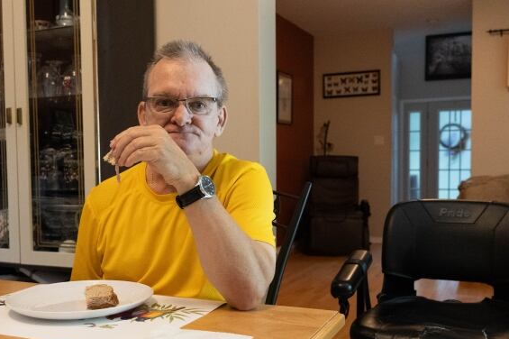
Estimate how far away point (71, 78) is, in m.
2.705
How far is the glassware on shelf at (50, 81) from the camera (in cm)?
271.9
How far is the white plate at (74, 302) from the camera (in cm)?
107.0
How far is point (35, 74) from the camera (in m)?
2.721
